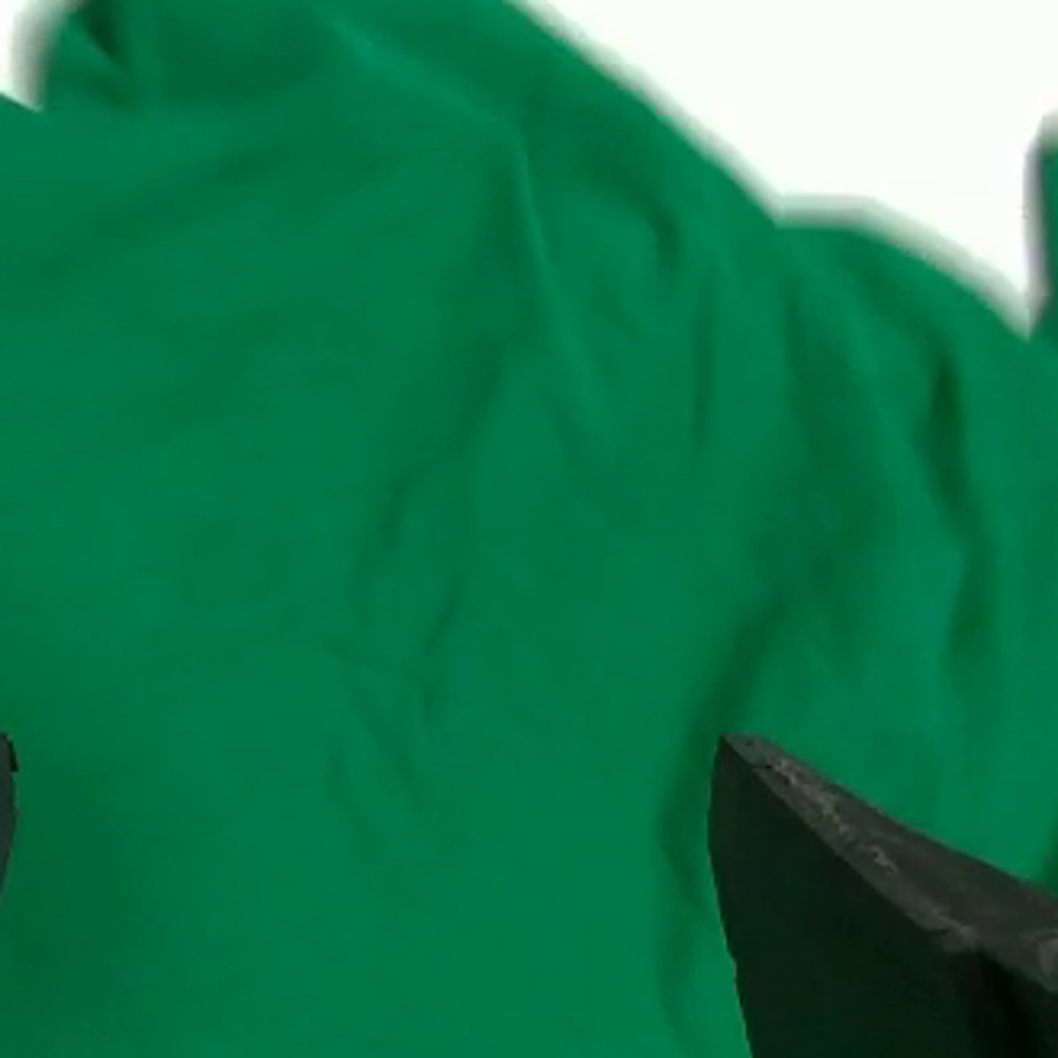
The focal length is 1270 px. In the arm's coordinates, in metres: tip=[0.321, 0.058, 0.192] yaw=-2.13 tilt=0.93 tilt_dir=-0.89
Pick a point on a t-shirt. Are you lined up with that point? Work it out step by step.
T-shirt: at (307, 419)
Where the gripper would land if it went straight down: (97, 667)
Error right in the image ~ 0.054 m
Error up in the image ~ 0.063 m
Image right, in the arm's axes = (cos(yaw), sin(yaw)) = (cos(-2.13), sin(-2.13)) = (-0.531, -0.848)
Image up, in the arm's axes = (-sin(yaw), cos(yaw)) = (0.848, -0.531)
Move = error right * image right + error up * image up = 0.054 * (-0.531, -0.848) + 0.063 * (0.848, -0.531) = (0.025, -0.079) m
Target = tip + move = (0.321, 0.058) + (0.025, -0.079) = (0.346, -0.021) m
Length of the move = sqrt(0.025**2 + (-0.079)**2) = 0.083 m
Lined up (within 0.02 m)? 0.083 >= 0.02, so no
